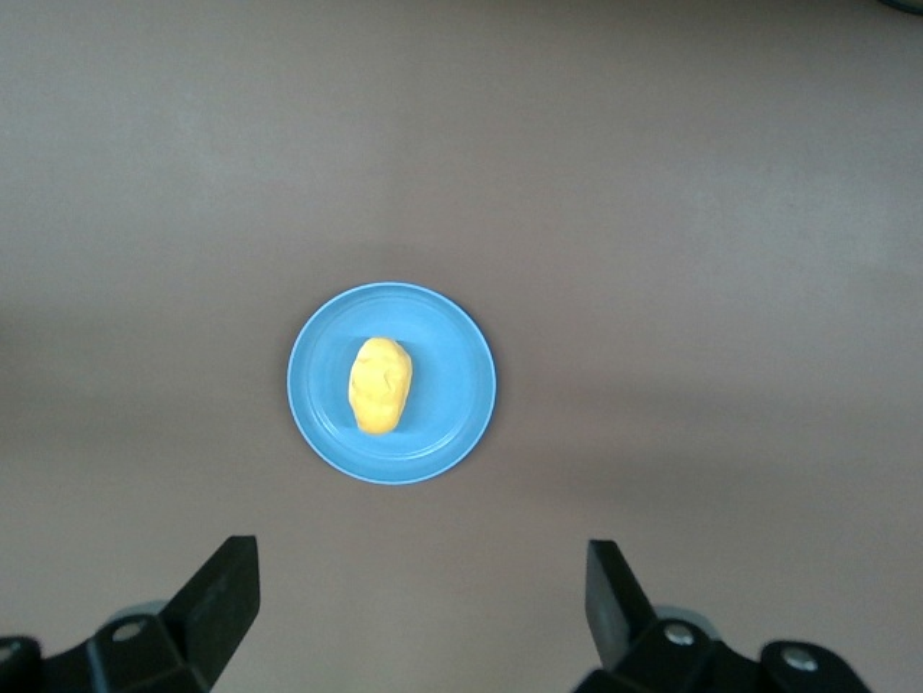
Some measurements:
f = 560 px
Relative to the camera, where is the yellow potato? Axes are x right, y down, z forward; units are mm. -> -73, 18, 495
